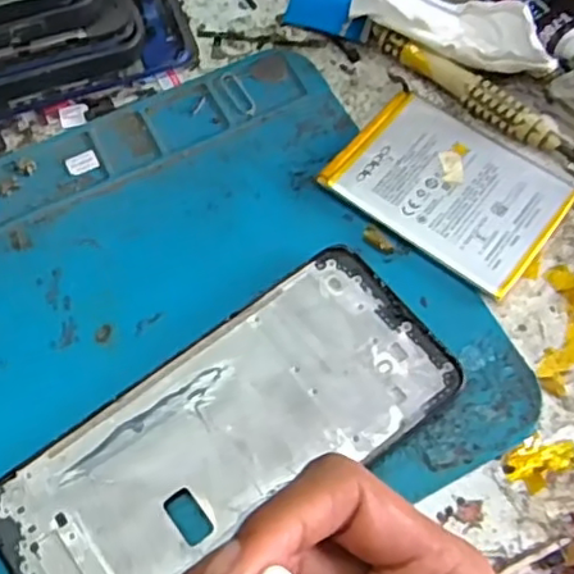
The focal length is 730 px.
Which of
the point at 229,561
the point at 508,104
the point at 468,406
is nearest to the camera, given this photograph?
the point at 229,561

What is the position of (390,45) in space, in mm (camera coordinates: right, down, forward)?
(45, -107, 325)

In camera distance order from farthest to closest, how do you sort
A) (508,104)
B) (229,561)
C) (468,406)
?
(508,104), (468,406), (229,561)

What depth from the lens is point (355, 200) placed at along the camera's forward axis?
29.2 cm

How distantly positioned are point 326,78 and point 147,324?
0.450ft

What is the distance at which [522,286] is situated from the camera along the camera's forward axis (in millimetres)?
282

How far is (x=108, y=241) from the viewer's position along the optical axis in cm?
29.0

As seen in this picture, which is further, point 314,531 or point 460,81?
point 460,81

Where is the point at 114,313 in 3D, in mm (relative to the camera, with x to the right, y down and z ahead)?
(-66, 10, 278)

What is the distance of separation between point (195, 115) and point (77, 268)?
0.085 meters

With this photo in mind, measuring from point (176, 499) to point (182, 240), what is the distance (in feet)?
0.333

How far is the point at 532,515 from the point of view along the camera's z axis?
0.806 feet

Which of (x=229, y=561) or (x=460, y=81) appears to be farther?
(x=460, y=81)

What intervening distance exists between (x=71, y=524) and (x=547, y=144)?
235 mm

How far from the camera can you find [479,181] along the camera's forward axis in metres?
0.298

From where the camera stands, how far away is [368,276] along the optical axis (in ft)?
0.905

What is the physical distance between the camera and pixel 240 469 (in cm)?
24.5

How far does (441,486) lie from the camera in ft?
0.818

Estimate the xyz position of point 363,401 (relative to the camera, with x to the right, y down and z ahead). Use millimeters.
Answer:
(27, 40, 255)

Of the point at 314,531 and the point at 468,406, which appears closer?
the point at 314,531

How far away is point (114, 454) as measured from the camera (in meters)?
0.249

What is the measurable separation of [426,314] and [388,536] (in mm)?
121

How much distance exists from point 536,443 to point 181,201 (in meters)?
0.163
